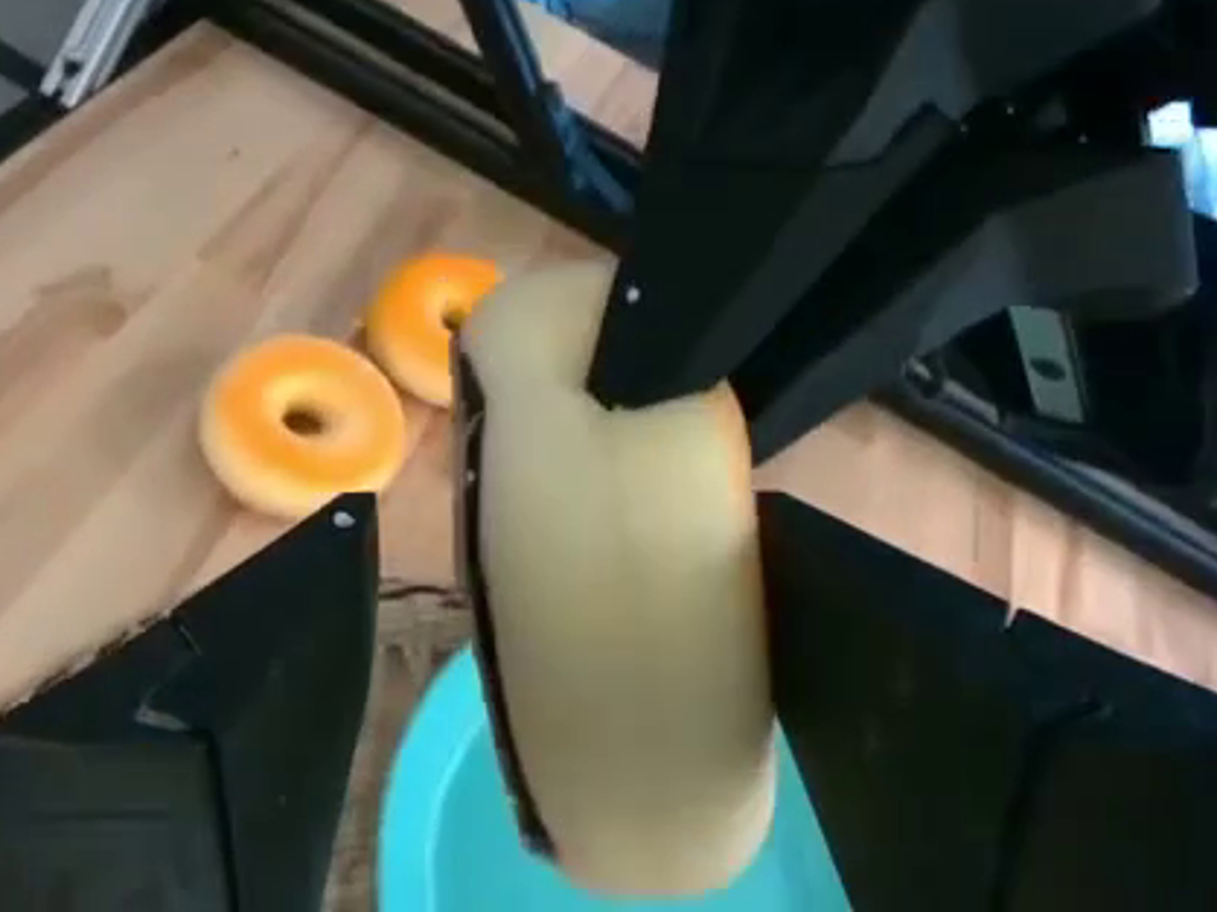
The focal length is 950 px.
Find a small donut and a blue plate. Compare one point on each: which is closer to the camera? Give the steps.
Small donut: pixel (304, 412), depth ≈ 40.5 cm
Blue plate: pixel (458, 866), depth ≈ 33.1 cm
Comparison: 33.1 < 40.5
Answer: blue plate
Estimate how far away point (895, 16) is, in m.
0.109
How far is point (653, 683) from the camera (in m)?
0.104
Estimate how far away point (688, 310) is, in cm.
11.2
